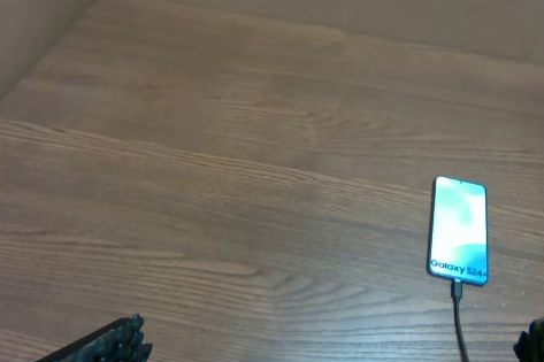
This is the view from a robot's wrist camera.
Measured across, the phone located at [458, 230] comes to 7.8 centimeters.
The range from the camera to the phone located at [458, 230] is 49.8 centimeters.
